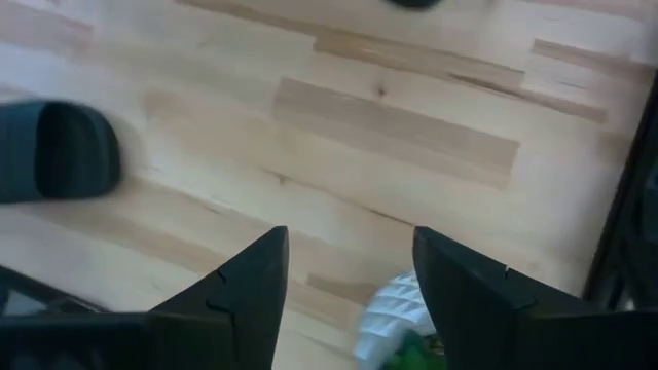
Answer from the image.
fingertips to the black slide at [60, 163], forward component along the gripper's axis only (cm)? Spell it out. Twenty-one centimetres.
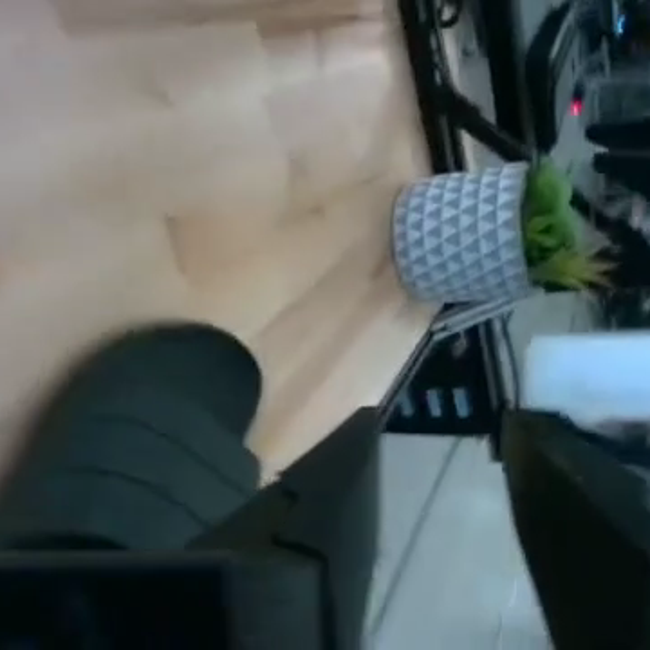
fingertips to the white faceted planter at [461, 260], forward component along the gripper's axis only (cm)? Spell it out. Forty-one centimetres.
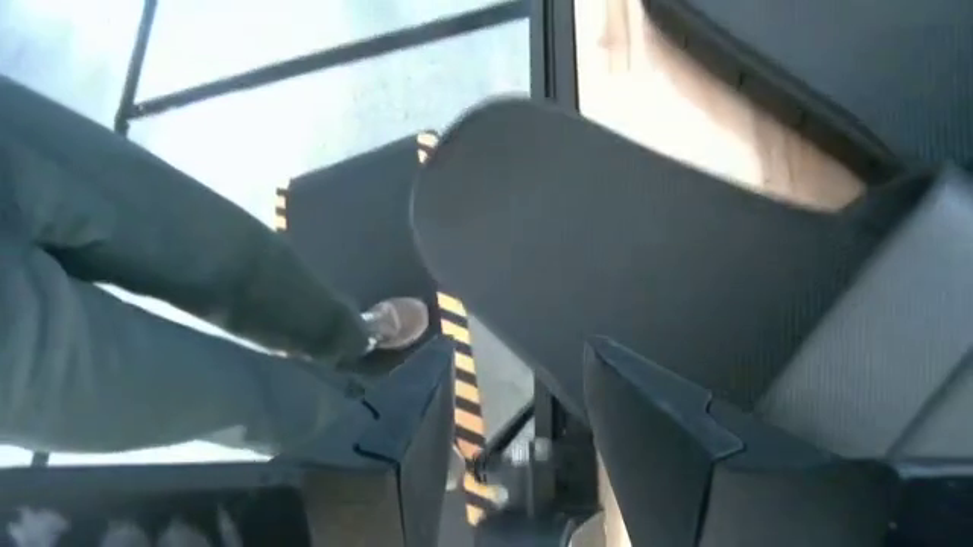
fingertips to the black slide at [806, 43], forward component along the gripper's axis only (cm)? Spell it out. Nine centimetres.
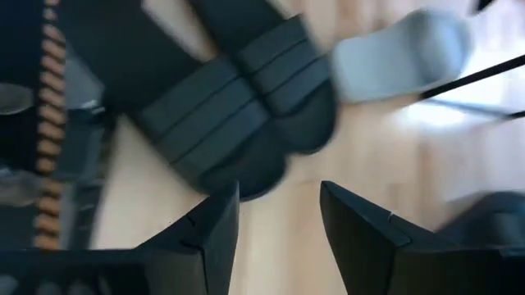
fingertips to the light grey slide at [394, 61], forward component along the gripper's axis only (cm)? Spell it out. Thirty centimetres.
